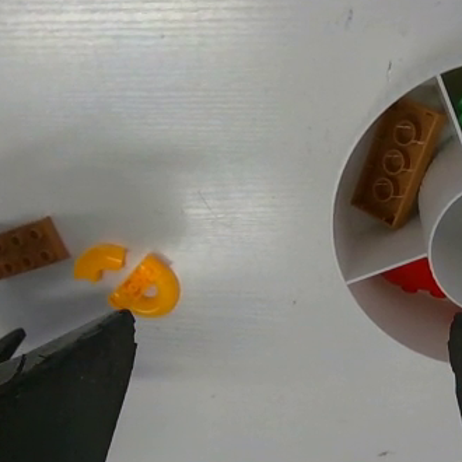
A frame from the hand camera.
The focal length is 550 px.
1. Determine whether the red brick seen at x=417, y=280 must be displaced right or left in the image frame to align with the gripper.
left
2. Would a 220 millimeters forward shift leave the gripper's fingertips beyond the red brick seen at x=417, y=280?
yes
